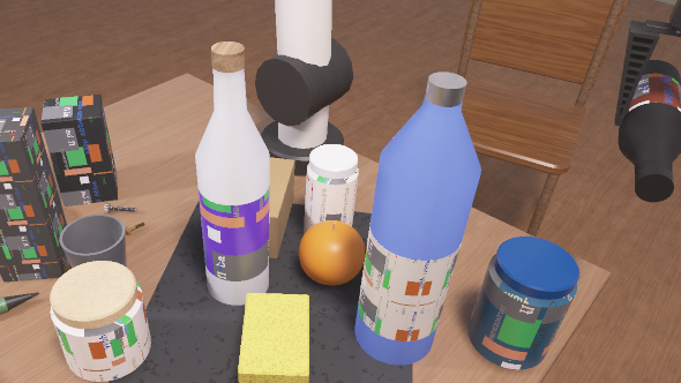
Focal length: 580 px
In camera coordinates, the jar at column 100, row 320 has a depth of 521 mm.
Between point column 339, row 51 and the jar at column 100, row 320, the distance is 519 mm.
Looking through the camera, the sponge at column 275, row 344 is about 589 mm away.
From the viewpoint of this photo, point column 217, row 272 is 647 mm away.
